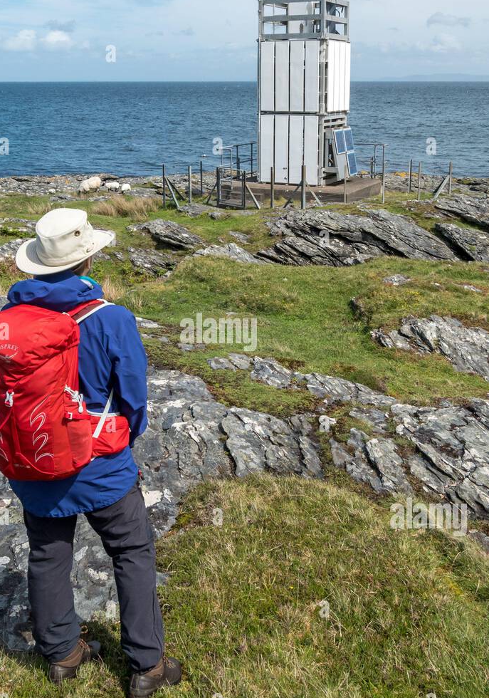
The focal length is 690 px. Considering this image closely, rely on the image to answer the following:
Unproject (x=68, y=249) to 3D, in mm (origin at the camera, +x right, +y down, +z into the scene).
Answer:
(-1196, -675, 4651)

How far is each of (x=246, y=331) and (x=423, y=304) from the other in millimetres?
5001

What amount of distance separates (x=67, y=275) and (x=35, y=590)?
7.58 ft

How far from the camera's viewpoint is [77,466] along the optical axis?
4456mm

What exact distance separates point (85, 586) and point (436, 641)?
3265mm

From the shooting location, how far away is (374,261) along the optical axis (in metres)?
23.5

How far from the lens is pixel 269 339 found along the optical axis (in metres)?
15.5

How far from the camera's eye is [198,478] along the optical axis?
28.6ft

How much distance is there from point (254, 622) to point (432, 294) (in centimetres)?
1467

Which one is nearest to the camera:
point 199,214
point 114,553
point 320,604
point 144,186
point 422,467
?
point 114,553

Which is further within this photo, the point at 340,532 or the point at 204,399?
the point at 204,399

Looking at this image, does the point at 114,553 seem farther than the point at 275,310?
No

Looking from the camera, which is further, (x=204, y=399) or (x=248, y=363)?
(x=248, y=363)

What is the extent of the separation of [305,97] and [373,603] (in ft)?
108

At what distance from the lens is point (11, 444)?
14.3ft

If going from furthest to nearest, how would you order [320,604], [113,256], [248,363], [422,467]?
1. [113,256]
2. [248,363]
3. [422,467]
4. [320,604]

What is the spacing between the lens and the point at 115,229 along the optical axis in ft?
90.9

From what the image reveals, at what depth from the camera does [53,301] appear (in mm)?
4526

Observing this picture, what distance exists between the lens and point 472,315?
17616 millimetres

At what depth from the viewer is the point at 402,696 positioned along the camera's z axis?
206 inches

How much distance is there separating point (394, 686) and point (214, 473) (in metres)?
4.01

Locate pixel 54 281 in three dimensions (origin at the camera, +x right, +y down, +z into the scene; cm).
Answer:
(-132, -47, 474)

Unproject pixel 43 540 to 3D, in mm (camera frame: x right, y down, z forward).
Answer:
(-1457, 1387, 4893)
